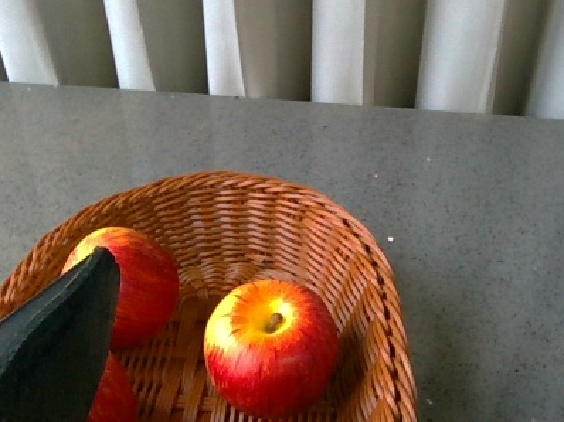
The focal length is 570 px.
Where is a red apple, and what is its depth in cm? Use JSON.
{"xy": [271, 336], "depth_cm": 28.9}
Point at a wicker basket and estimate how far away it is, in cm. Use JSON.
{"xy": [233, 227], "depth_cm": 43.4}
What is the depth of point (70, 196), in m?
0.538
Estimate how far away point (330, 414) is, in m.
0.322
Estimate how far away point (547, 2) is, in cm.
62.6
